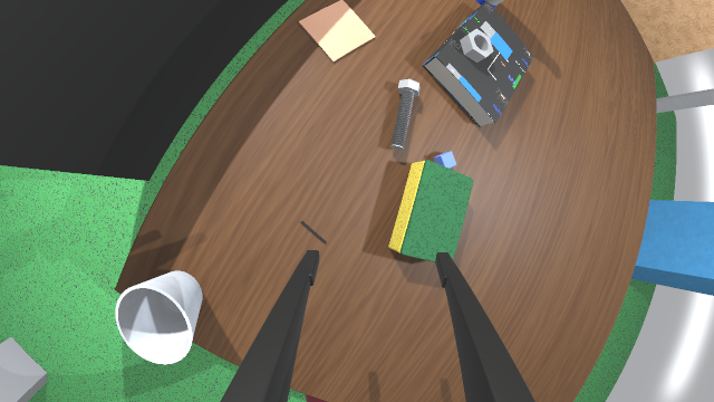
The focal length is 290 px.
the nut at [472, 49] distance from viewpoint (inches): 12.4
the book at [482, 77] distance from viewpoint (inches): 13.4
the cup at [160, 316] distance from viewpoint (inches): 9.6
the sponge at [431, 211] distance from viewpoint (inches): 12.4
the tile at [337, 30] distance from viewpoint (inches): 12.4
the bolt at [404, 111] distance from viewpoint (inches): 12.8
